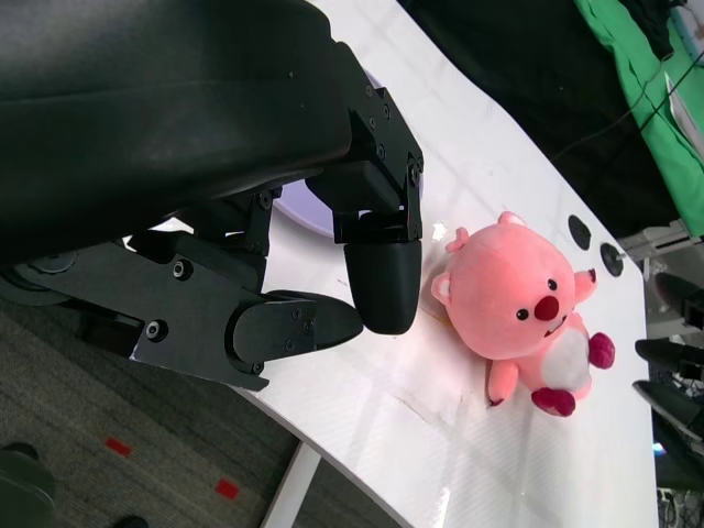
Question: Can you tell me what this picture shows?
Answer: A black robotic gripper reaches over a white table where a pink stuffed animal lies beside a partly hidden light purple object, with green and black fabric in the background.

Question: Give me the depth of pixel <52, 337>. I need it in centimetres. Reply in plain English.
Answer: The distance between the lens and pixel <52, 337> is 76cm.

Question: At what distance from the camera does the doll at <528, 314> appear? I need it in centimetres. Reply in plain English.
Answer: Looking through the camera, the doll at <528, 314> is about 36cm away.

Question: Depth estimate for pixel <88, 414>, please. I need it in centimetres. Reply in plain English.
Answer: Pixel <88, 414> sits 76cm from the camera.

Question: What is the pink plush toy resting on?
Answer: The pink plush toy is on the white table.

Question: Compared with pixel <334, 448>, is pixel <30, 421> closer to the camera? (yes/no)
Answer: No

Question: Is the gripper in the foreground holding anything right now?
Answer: No, nothing.

